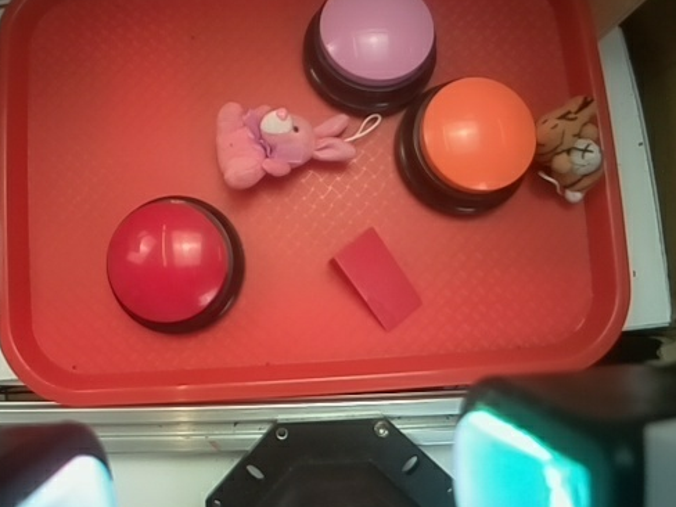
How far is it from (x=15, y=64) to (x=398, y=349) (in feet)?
1.05

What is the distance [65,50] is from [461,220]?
294mm

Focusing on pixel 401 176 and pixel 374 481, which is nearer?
pixel 374 481

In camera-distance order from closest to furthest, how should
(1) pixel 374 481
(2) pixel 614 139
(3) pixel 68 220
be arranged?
1. (1) pixel 374 481
2. (3) pixel 68 220
3. (2) pixel 614 139

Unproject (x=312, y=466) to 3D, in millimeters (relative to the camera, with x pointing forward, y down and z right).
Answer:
(258, 124, -14)

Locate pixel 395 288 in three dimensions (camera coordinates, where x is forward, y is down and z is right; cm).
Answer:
(29.7, 2.2, 3.7)

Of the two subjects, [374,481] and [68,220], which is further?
[68,220]

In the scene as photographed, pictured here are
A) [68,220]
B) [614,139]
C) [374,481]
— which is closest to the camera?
[374,481]

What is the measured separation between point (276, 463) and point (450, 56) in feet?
0.96

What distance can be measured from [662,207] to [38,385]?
44.5 cm

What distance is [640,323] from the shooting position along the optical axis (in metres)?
0.33

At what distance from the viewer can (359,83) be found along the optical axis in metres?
0.29

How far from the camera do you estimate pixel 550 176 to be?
31.8cm

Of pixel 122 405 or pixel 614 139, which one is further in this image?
pixel 614 139

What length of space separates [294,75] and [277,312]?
0.523 ft

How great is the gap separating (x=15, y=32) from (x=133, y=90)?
3.60 inches

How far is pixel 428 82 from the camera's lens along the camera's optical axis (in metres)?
0.32

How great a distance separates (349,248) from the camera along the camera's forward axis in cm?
28.8

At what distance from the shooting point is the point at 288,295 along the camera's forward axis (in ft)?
0.97

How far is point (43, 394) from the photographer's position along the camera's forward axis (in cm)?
26.1

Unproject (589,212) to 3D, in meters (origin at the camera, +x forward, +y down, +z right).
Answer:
(0.321, -0.028, 0.170)

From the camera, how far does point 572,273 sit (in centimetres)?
32.0

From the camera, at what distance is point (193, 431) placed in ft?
0.90
